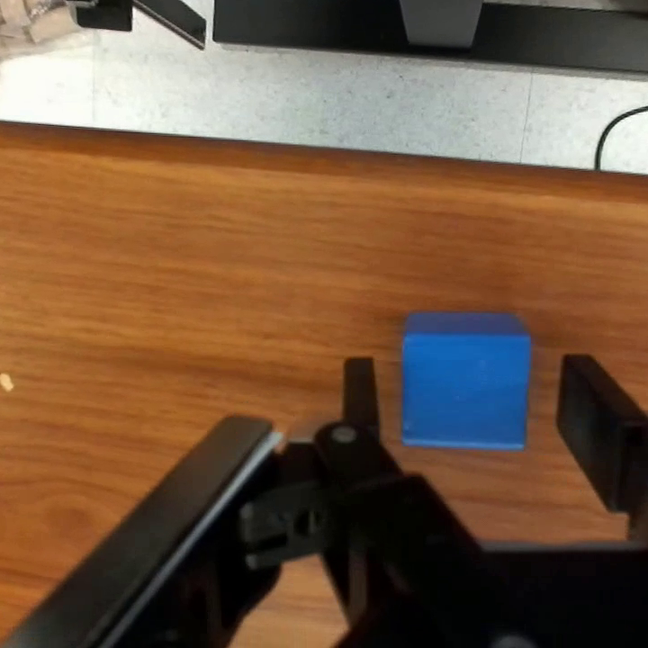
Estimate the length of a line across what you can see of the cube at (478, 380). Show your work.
Physical size ≈ 3.1 cm
Opposite edges: (402, 377), (529, 382)
Size in pixels = √((529 − 402)² + (382 − 377)²) = 127 px
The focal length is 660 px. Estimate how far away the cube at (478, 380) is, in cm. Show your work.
Depth = focal length × physical size ÷ size in pixels = 660 × 3.1 ÷ 127 = 16.1 cm
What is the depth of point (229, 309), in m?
0.202
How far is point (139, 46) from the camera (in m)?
0.931
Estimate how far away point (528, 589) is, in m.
0.085
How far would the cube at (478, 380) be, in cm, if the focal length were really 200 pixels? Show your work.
Depth = focal length × physical size ÷ size in pixels = 200 × 3.1 ÷ 127 = 4.9 cm
